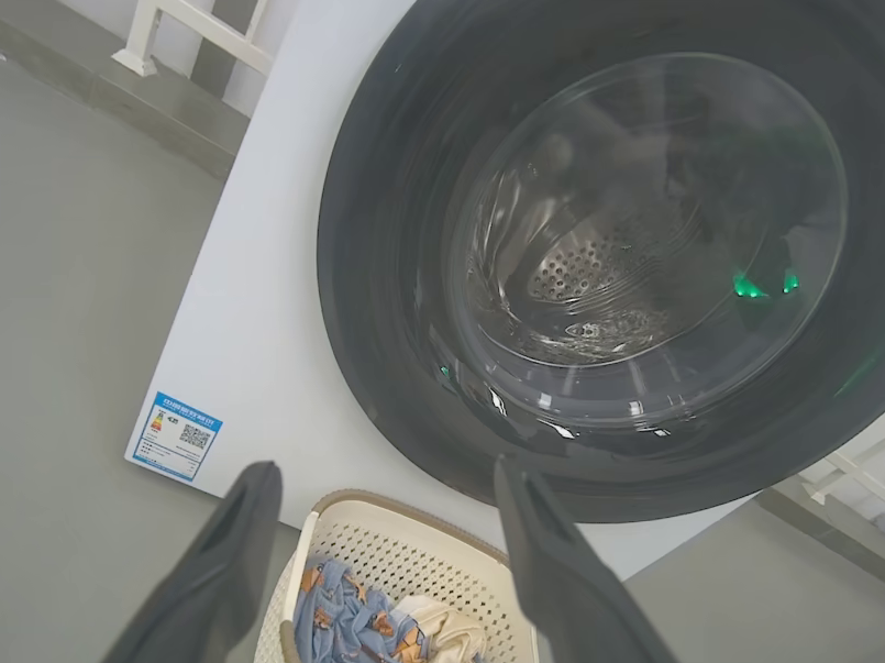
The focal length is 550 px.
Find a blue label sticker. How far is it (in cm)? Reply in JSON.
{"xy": [180, 429], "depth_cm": 51.3}
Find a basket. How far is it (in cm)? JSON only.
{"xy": [410, 555], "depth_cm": 59.0}
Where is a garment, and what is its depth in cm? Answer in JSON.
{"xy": [352, 634], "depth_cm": 50.1}
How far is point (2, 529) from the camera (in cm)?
46.1
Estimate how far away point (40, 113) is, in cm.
90.8
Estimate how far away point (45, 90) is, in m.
0.97
